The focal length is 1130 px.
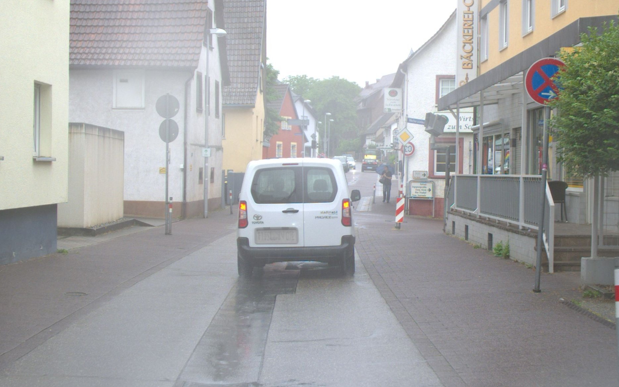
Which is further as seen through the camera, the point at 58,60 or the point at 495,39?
the point at 495,39

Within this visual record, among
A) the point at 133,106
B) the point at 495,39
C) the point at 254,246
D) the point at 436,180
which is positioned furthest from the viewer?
the point at 436,180

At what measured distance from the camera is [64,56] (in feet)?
63.7

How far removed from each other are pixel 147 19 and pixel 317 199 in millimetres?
24422

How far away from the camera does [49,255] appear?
19224mm

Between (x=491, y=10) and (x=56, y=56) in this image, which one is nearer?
(x=56, y=56)

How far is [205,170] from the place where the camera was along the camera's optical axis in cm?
3904

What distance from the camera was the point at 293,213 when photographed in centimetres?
1637

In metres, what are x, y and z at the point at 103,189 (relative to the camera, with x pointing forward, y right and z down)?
(27.48, -5.00, -0.10)

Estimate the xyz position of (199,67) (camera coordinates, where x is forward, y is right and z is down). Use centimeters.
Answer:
(3743, -364, -415)

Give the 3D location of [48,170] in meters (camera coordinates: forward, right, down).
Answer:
(18.54, -4.28, -0.37)

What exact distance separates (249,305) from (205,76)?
77.1 ft

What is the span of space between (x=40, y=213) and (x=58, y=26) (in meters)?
3.15

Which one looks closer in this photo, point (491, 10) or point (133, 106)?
point (491, 10)

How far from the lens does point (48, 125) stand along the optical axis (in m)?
19.3

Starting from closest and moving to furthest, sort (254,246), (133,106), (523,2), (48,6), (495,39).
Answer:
(254,246) < (48,6) < (523,2) < (495,39) < (133,106)

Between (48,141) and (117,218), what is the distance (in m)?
10.5

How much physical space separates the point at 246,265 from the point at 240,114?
37.7 metres

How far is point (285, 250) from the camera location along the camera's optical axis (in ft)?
54.0

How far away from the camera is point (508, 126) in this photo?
2888 cm

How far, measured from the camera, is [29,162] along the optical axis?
17474mm

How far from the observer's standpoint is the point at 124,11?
3959cm

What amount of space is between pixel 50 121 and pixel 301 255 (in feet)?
18.6
